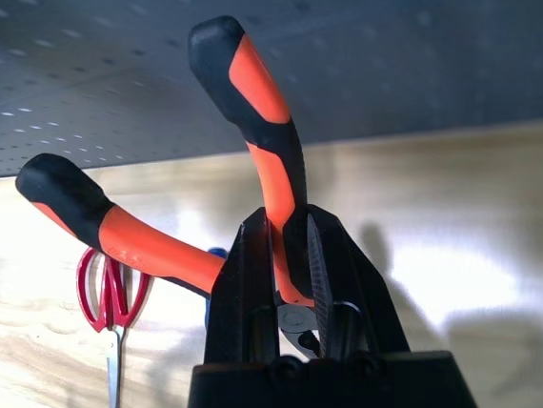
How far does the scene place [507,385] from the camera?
0.219 m

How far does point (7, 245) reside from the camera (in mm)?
494

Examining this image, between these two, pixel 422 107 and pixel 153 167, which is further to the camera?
pixel 153 167

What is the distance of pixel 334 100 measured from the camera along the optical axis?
259 millimetres

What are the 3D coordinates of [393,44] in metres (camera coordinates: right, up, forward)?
(0.068, 0.088, 0.204)

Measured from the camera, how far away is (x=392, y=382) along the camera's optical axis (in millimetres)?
64

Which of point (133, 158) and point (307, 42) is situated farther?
point (133, 158)

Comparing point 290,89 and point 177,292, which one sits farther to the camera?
point 177,292

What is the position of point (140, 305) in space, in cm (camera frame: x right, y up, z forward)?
(-12.5, -9.7, 35.8)

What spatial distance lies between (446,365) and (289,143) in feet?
0.247

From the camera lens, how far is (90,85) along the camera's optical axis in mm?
261

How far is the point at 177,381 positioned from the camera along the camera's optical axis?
12.46 inches

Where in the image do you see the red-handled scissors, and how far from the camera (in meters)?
(109,288), 0.370 meters

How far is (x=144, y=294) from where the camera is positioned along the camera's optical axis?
0.360 m

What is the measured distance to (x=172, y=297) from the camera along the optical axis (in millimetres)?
346

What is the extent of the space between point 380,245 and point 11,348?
0.429 metres

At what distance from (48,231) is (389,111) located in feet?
1.392

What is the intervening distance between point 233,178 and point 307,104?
0.108 metres
